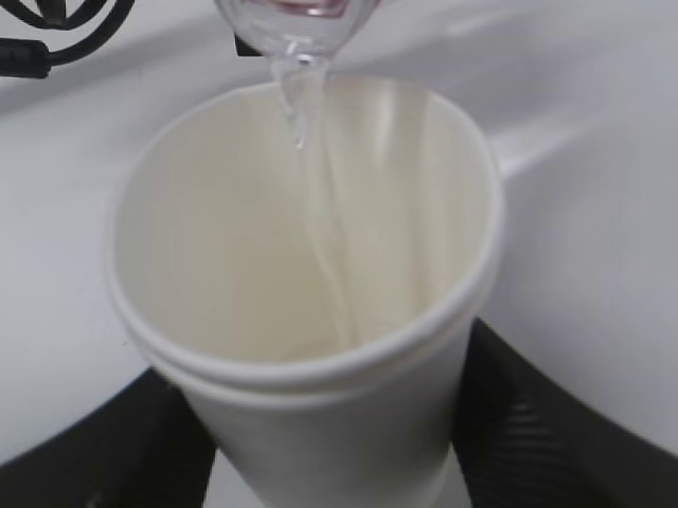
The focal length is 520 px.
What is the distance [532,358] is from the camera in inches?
6.29

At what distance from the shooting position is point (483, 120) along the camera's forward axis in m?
0.26

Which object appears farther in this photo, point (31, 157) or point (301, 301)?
point (31, 157)

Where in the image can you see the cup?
[321, 351]

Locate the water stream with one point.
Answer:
(318,212)

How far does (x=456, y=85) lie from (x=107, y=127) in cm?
21.2

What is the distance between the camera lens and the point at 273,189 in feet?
0.41

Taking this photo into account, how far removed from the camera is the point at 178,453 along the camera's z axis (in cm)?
8.6

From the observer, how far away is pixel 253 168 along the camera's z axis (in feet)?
0.39

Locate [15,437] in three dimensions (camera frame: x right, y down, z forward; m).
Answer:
(-0.113, 0.070, 0.181)

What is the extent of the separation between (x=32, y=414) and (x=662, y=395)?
0.20 metres

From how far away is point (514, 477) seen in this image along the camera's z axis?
0.262ft

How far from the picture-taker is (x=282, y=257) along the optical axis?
0.14 meters

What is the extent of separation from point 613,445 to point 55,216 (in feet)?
0.90

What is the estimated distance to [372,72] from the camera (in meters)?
0.32

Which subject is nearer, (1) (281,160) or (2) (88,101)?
(1) (281,160)

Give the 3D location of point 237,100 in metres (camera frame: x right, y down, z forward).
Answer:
(-0.022, -0.029, 0.111)
